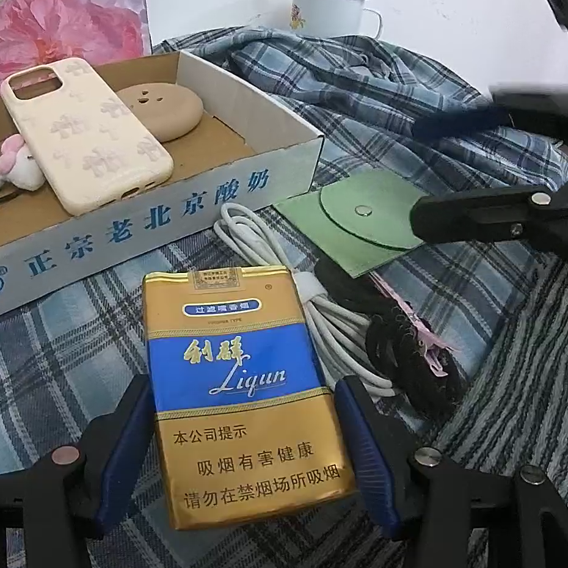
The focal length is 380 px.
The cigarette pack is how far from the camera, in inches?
Along the camera's viewing axis, the cigarette pack is 4.1 inches out.
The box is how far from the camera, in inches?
Along the camera's viewing axis, the box is 6.8 inches out.
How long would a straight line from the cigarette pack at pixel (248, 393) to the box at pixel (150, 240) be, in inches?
Going straight from the cigarette pack to the box covers 3.8 inches.
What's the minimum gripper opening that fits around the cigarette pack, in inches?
Width-wise, the cigarette pack comes in at 2.0 inches.
